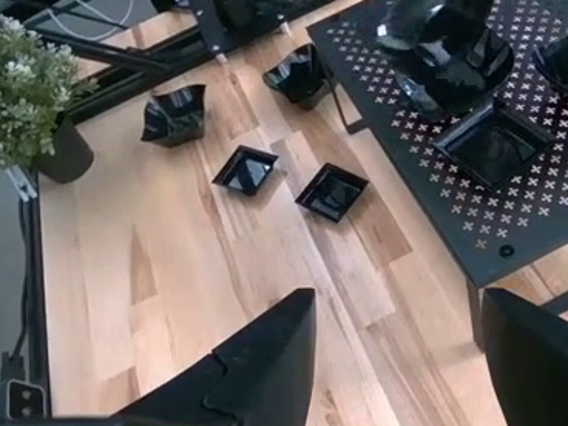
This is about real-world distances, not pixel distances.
> What is the direct line distance between the point at (556,82) and the point at (45,236)?
62.4 centimeters.
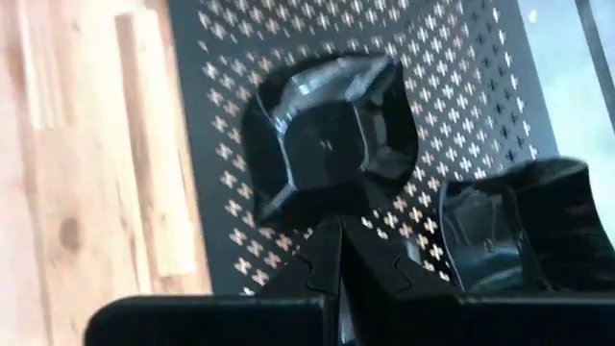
> What is the direct line distance between the point at (145,270) and the point at (132,222)?
4.9 centimeters.
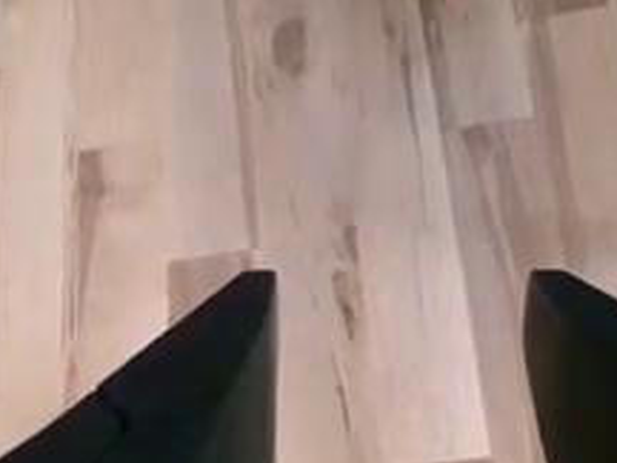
> What is the direct line distance between the point at (484,190) and the point at (84,375)?
19.7 centimeters.
